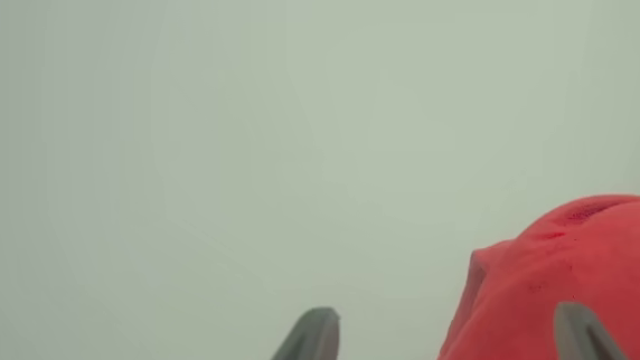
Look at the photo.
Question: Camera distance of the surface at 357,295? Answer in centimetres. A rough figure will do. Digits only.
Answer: 61

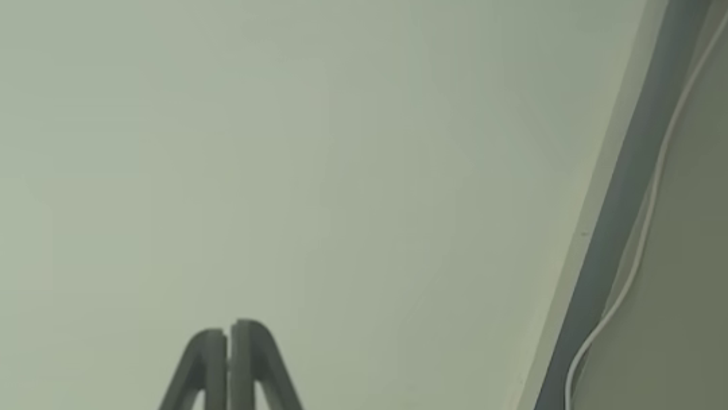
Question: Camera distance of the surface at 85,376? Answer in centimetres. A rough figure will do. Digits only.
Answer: 71

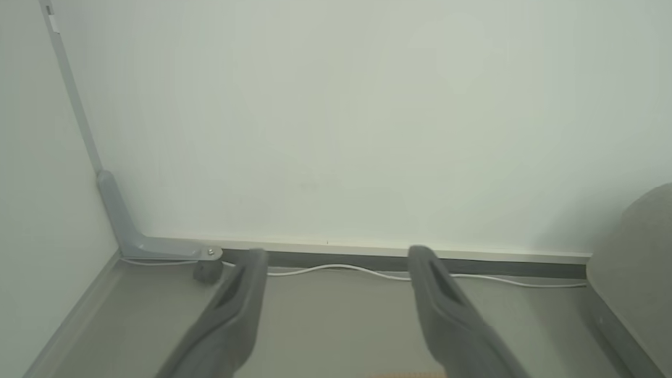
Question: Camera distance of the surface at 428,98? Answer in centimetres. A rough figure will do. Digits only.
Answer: 63

